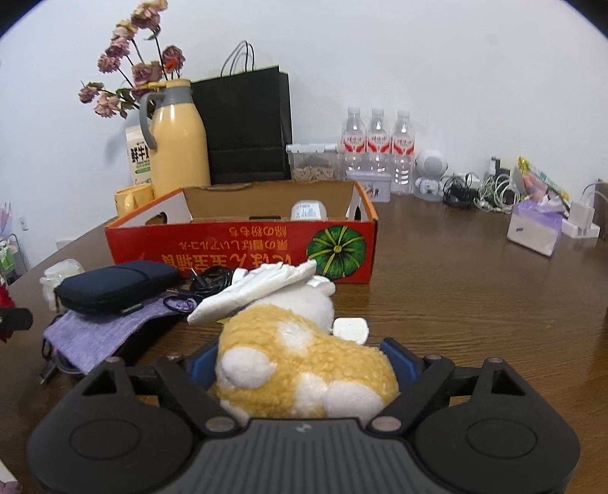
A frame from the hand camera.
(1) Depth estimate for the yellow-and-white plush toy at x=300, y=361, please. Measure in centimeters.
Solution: The yellow-and-white plush toy at x=300, y=361 sits about 10.3 centimeters away.
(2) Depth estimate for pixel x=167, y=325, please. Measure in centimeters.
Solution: Pixel x=167, y=325 sits about 24.0 centimeters away.
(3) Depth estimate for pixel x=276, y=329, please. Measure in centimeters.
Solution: Pixel x=276, y=329 sits about 11.5 centimeters away.
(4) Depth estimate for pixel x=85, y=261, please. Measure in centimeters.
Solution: Pixel x=85, y=261 sits about 38.2 centimeters away.
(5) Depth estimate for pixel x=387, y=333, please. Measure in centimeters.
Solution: Pixel x=387, y=333 sits about 22.9 centimeters away.
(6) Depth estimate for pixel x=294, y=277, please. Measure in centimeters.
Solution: Pixel x=294, y=277 sits about 16.7 centimeters away.
